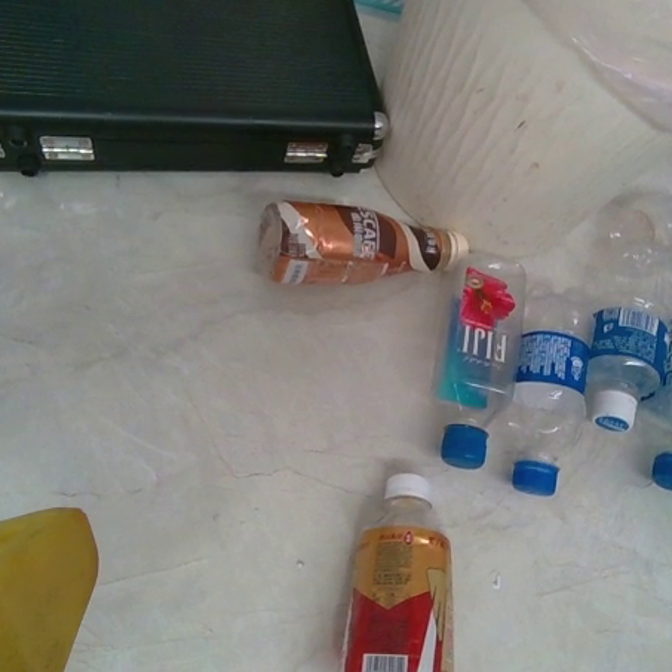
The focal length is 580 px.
- What advance is still needed to bring the fingertips level with the white cap located at <408, 487>? Give it in millimetres.
- ~225 millimetres
- What advance is still needed to bring the fingertips level with the black case located at <159, 51>? Give it in millimetres.
- ~399 millimetres
- How far left or right should I steer the arm to line up with the black case located at <159, 51>? Give it in millimetres.
- Left 161 millimetres
- Left or right of the claw is the white cap located at <408, 487>?
- Right
